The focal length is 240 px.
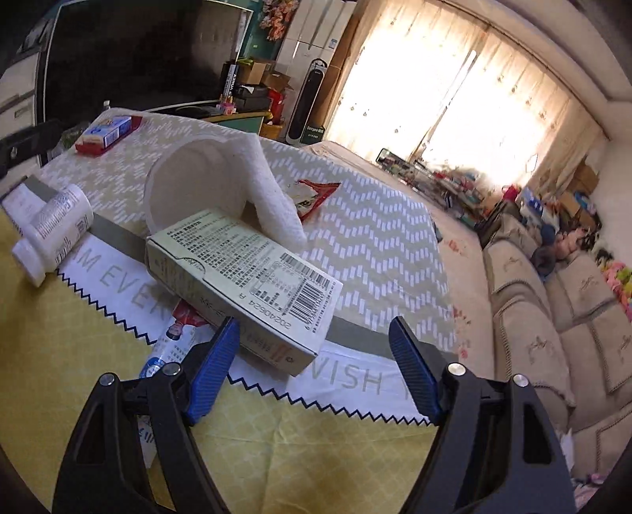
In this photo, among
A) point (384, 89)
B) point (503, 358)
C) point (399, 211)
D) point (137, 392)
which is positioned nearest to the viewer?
point (137, 392)

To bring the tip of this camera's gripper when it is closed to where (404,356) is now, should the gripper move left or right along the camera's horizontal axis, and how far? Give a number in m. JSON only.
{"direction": "right", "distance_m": 0.037}

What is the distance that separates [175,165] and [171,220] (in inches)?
1.83

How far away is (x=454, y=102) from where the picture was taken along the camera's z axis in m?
1.83

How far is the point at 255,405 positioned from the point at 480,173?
2902 millimetres

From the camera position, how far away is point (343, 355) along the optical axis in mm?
173

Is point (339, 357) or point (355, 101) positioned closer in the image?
point (339, 357)

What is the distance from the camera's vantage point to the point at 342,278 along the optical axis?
22.7cm

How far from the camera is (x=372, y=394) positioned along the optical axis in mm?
157

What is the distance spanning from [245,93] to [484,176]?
251.9cm

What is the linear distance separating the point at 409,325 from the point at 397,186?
6.914 ft

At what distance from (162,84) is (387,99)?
2204 mm

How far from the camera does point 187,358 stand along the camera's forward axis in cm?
7.9

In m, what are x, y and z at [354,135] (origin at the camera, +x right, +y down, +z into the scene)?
(0.471, -1.432, 2.538)

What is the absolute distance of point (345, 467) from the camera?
114 millimetres

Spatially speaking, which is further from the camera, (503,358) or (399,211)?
(503,358)

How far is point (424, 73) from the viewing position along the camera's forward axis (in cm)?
180.5

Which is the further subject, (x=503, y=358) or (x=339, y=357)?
(x=503, y=358)

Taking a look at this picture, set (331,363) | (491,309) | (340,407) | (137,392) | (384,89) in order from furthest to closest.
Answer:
(384,89)
(491,309)
(331,363)
(340,407)
(137,392)

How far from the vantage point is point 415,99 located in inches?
79.61

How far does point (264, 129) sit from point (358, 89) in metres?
1.20

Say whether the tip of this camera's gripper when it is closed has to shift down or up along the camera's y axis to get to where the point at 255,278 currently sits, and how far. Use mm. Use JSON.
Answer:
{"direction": "up", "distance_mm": 25}

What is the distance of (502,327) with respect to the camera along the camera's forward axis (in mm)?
1004

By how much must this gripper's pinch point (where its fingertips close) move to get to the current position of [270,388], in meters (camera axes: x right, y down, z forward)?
(-0.029, 0.047, 0.011)

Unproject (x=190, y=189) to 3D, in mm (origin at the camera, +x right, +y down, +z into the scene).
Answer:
(-101, -57, 176)

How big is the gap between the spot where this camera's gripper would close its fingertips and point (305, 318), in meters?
0.01

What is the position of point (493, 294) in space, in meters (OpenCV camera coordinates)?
(1.193, 0.236, 1.282)
